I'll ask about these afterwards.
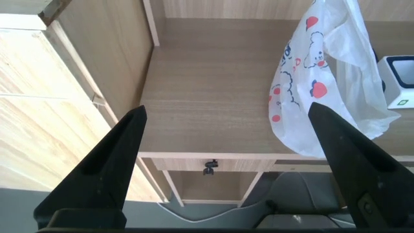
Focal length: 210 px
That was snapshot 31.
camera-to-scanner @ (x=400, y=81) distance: 469 mm
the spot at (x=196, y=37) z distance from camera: 637 mm
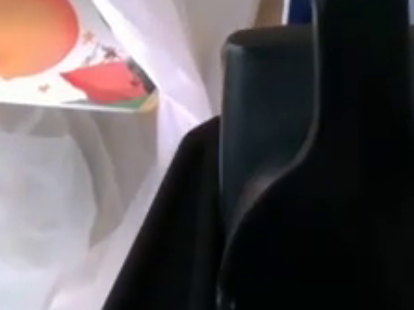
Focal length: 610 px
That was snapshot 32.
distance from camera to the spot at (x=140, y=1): 210 mm
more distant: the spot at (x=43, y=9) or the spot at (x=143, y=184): the spot at (x=143, y=184)
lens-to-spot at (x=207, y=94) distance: 230 mm
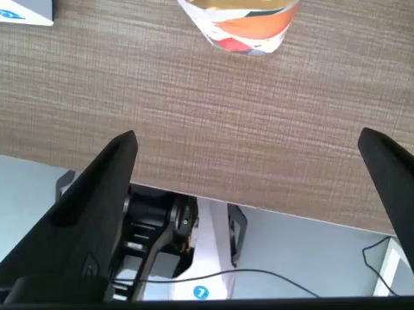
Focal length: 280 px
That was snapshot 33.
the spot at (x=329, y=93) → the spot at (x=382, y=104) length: 40 mm
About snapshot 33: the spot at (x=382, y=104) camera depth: 199 mm
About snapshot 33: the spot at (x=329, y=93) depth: 205 mm
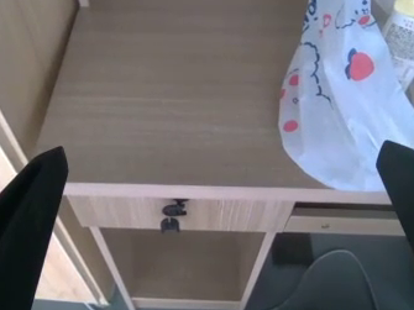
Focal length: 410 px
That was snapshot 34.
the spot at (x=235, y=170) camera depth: 479 mm
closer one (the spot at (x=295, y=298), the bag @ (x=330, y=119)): the bag @ (x=330, y=119)
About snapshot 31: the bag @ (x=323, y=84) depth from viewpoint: 354 mm
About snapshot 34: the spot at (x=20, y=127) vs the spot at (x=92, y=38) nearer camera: the spot at (x=20, y=127)
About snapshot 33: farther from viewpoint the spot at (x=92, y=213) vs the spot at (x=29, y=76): the spot at (x=29, y=76)
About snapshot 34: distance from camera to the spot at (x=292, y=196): 479 mm
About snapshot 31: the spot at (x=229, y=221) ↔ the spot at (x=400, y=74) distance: 843 mm
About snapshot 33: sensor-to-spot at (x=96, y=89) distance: 240 mm
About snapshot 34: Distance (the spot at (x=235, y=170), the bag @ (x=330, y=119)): 116 mm
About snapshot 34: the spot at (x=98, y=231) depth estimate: 634 mm
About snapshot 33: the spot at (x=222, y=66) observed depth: 217 mm
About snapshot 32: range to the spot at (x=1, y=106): 382 mm
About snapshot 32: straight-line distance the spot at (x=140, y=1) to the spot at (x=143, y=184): 131 mm
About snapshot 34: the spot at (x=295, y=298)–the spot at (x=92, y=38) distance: 840 mm
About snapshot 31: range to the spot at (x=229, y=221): 1013 mm
